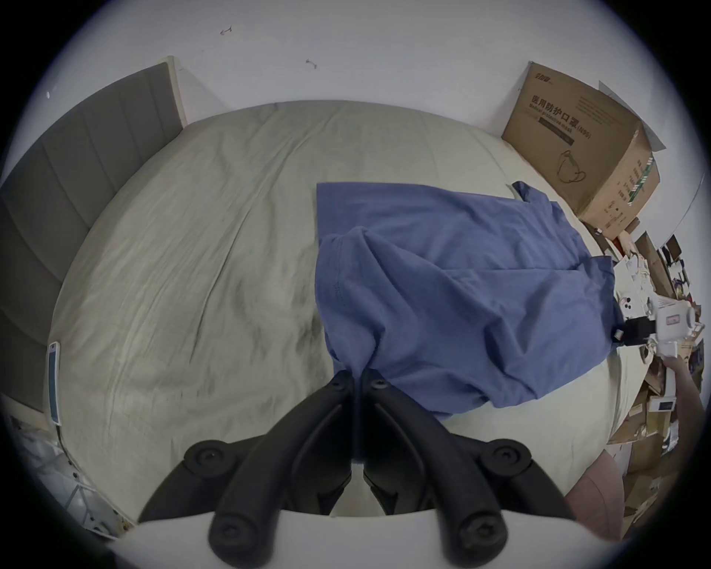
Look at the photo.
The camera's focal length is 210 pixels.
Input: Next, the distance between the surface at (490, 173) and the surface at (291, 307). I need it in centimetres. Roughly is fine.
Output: 52
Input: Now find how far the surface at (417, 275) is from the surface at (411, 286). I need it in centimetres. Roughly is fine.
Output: 1
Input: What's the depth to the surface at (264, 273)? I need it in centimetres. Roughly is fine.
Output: 20
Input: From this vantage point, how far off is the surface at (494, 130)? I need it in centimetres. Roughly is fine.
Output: 70
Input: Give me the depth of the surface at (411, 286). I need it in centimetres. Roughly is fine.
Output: 17
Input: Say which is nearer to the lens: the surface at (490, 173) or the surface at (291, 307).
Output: surface at (291, 307)
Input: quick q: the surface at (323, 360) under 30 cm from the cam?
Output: yes
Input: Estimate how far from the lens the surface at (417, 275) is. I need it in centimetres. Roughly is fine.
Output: 17
